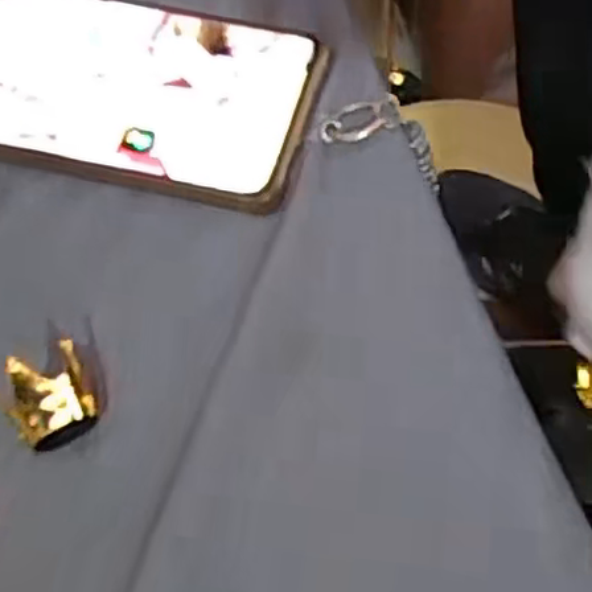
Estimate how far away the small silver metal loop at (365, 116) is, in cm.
30.8
